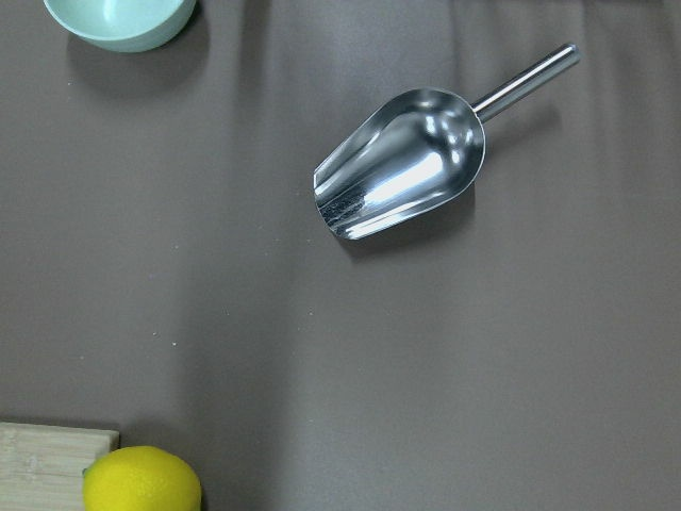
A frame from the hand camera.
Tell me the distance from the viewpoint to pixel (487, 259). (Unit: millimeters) 416 millimeters
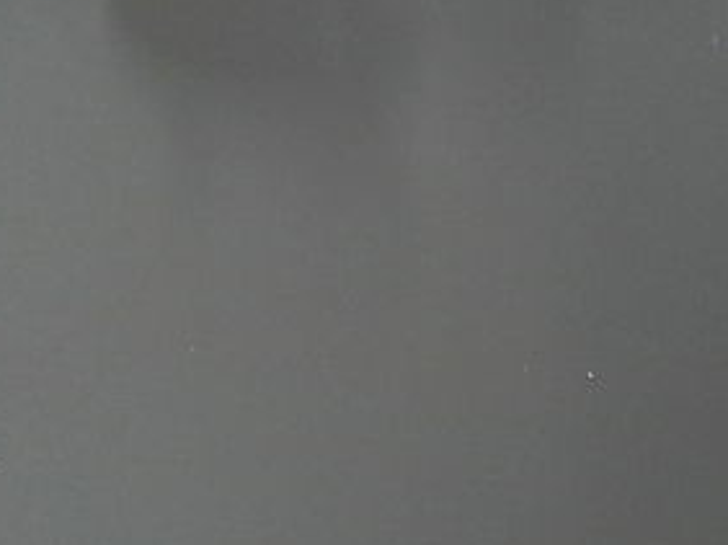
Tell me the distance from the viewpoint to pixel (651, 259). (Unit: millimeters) 444 millimeters
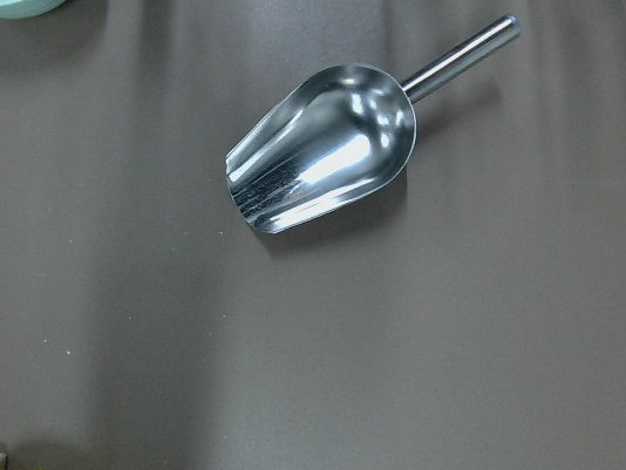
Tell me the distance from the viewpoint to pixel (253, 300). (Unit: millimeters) 407 millimeters
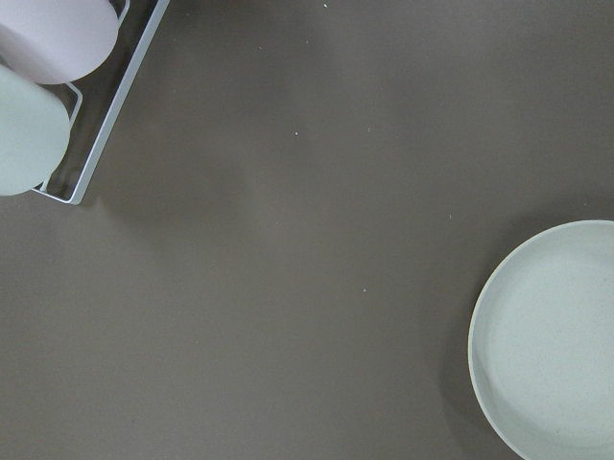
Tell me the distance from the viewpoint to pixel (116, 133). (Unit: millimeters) 370 millimeters
